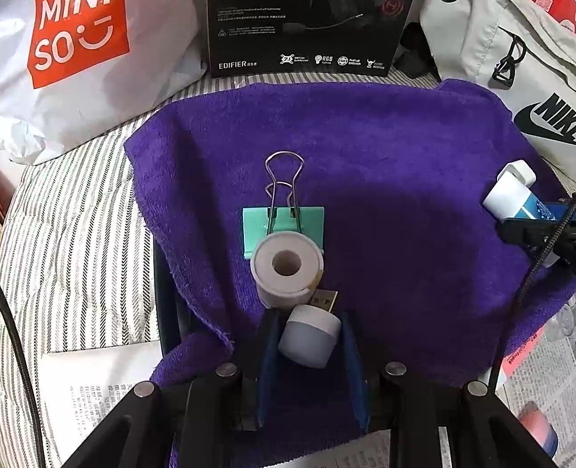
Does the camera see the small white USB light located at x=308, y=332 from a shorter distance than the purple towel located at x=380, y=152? yes
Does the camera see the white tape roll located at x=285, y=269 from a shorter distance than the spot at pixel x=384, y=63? yes
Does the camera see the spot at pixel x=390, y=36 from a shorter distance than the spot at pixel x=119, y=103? no
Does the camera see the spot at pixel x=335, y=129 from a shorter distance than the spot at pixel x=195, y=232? no
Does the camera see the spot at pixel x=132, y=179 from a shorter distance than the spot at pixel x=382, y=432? no
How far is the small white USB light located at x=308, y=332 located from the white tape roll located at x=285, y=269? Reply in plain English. Best guess: 0.029m.
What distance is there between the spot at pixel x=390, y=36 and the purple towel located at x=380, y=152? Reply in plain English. Around 0.171m.
